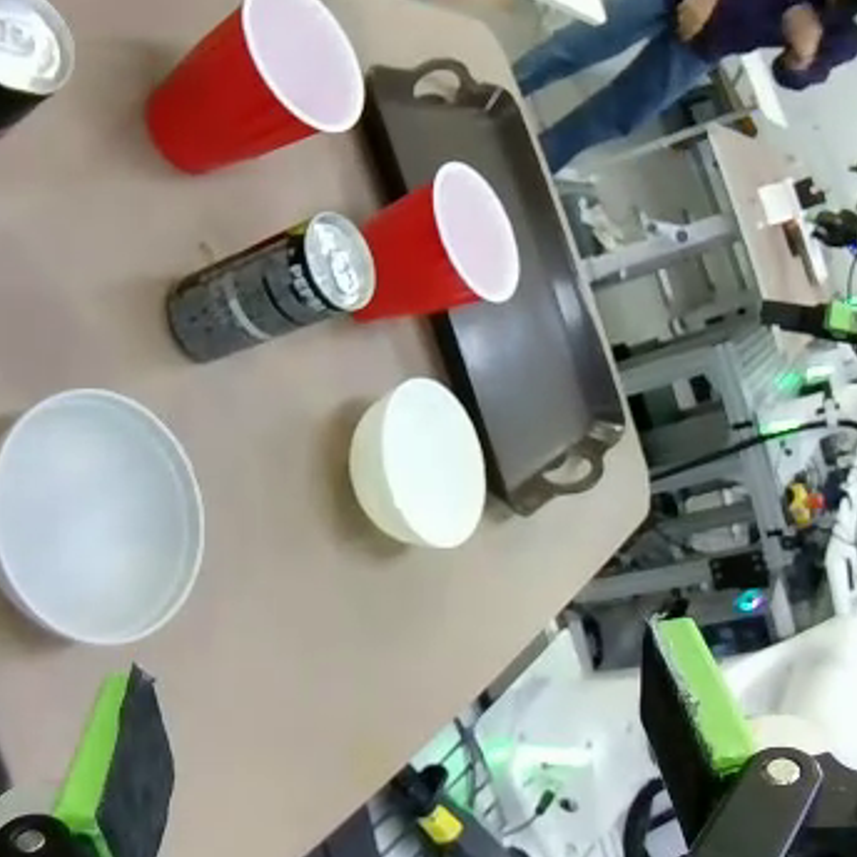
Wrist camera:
To grasp the red cup at pixel [272, 78], the gripper must open about 3in.
The estimated length of the red cup at pixel [272, 78] is 5in.
